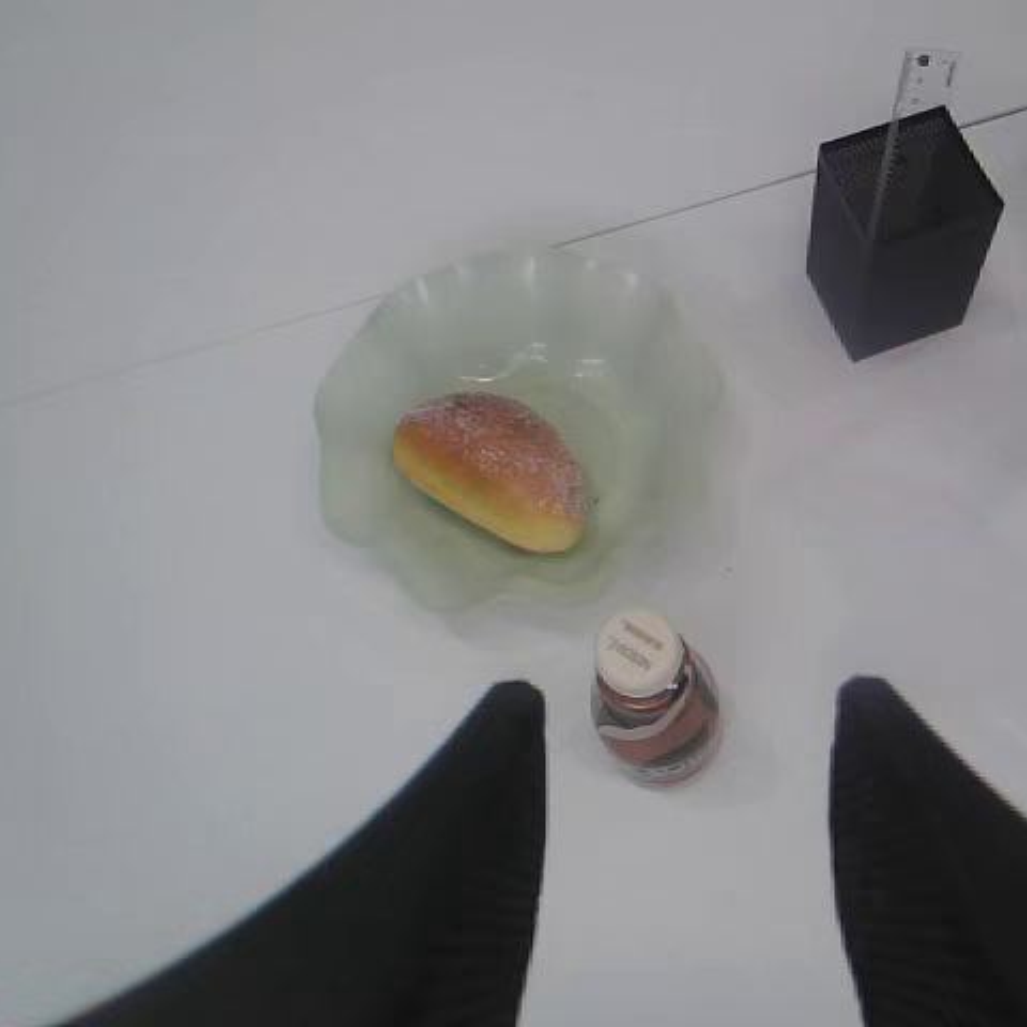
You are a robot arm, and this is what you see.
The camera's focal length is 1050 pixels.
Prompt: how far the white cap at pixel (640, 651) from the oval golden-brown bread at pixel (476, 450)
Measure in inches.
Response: 7.5 in.

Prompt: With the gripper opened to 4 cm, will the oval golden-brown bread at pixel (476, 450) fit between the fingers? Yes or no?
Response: No.

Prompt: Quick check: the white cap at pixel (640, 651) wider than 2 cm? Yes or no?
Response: Yes.

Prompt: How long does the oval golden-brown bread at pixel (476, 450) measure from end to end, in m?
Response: 0.108 m.

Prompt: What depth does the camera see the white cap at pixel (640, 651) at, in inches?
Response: 15.1 in.

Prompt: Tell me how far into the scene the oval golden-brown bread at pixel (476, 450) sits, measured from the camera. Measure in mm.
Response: 535 mm.

